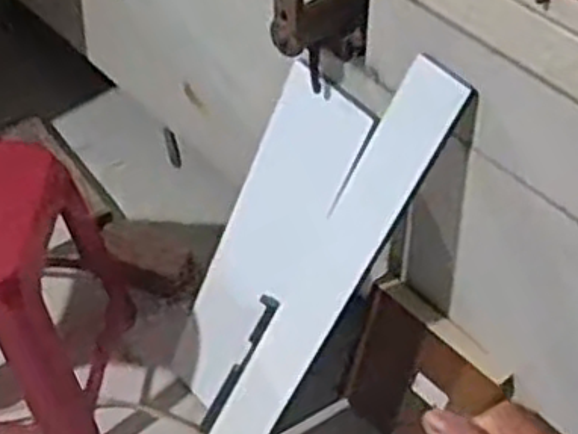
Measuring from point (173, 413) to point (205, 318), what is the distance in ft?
0.546

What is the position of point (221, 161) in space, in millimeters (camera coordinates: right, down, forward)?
(-122, -101, 1705)

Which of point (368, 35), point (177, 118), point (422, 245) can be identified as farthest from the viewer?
point (177, 118)

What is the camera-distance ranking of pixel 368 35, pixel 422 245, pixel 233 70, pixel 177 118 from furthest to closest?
pixel 177 118 > pixel 233 70 > pixel 422 245 > pixel 368 35

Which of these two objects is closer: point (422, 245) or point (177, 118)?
point (422, 245)

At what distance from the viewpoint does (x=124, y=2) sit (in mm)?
1578

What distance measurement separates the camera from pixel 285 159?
4.324 feet

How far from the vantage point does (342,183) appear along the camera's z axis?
125.6 cm

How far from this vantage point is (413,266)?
1.302 metres

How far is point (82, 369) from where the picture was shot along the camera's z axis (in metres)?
1.468

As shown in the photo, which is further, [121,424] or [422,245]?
[121,424]

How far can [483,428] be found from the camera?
0.562 m

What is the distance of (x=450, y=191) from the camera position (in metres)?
1.173

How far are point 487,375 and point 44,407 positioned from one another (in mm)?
616

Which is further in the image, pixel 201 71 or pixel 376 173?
pixel 201 71

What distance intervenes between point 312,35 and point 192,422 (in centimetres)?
63.0

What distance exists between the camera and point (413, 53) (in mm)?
1101

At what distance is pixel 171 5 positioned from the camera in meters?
1.465

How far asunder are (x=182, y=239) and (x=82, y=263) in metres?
0.241

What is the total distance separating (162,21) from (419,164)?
23.28 inches

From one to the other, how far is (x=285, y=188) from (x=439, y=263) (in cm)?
24.5

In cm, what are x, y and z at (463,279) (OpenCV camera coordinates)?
(23.1, 8.2, 123.6)

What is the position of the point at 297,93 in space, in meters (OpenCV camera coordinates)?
(0.011, -0.167, 1.268)
